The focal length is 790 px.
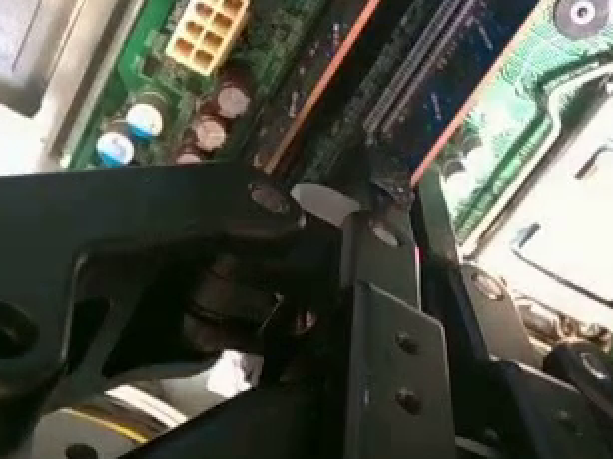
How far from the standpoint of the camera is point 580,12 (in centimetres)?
16.5

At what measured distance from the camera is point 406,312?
0.333ft

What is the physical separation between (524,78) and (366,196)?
0.058 m

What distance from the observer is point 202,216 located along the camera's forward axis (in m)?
0.103

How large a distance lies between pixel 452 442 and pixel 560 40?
0.115 meters

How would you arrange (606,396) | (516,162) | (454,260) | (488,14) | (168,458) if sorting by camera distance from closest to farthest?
(168,458)
(606,396)
(454,260)
(488,14)
(516,162)

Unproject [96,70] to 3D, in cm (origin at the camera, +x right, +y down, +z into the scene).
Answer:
(-4.8, -3.7, 18.5)

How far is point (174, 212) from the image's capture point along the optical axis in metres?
0.100

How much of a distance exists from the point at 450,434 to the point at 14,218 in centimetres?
5.2

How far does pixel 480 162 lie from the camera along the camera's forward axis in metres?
0.183

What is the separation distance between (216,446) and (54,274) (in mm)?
24

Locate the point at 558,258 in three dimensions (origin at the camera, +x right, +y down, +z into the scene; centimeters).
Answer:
(6.2, 0.7, 19.2)

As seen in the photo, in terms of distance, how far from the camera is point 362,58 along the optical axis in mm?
161

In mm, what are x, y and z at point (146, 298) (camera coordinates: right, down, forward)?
(-20, 9, 100)

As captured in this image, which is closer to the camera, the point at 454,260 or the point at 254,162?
the point at 454,260

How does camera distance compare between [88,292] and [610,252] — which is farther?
[610,252]

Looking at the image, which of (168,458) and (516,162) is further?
(516,162)

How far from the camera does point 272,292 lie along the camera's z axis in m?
0.111

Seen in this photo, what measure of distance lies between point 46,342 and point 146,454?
0.014m

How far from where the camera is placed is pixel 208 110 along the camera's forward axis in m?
0.167

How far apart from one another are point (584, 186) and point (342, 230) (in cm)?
8.3

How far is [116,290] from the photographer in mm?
93

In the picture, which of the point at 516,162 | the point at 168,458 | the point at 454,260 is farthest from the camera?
the point at 516,162
